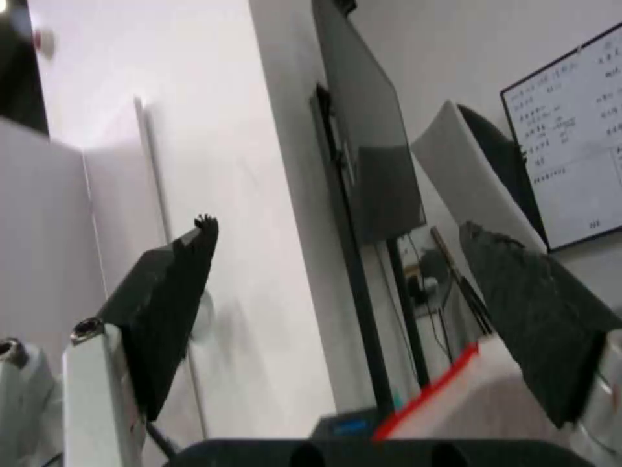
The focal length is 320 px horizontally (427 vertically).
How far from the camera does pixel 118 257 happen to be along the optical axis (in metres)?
1.23

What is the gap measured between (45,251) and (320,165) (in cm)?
99.0

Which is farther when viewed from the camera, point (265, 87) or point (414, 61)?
point (414, 61)

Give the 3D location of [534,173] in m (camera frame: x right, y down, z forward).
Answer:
(1.572, -0.315, 2.223)

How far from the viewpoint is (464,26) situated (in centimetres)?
248.5

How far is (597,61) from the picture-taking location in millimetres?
2010

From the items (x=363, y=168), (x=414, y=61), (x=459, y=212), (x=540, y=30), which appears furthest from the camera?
(x=414, y=61)

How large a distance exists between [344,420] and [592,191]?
7.360 ft

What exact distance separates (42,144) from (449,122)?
1.67 meters

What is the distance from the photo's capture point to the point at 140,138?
3.754 ft

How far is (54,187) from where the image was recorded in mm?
1172

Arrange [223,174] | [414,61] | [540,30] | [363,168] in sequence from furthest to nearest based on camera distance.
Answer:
1. [414,61]
2. [540,30]
3. [223,174]
4. [363,168]

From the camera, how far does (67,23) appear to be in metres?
1.42

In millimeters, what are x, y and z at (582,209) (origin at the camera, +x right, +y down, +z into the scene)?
(1809, -118, 2095)

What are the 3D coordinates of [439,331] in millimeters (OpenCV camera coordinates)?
(761, 445, 1887)

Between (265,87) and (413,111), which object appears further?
(413,111)

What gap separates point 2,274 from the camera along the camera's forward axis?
3.173 ft

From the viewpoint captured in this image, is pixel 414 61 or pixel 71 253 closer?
pixel 71 253

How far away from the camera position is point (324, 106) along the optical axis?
98.1cm

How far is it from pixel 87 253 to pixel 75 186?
20.9cm

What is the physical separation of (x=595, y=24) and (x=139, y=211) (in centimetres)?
282.5

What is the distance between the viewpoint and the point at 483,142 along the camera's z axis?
1447mm

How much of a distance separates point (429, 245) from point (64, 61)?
2.55m
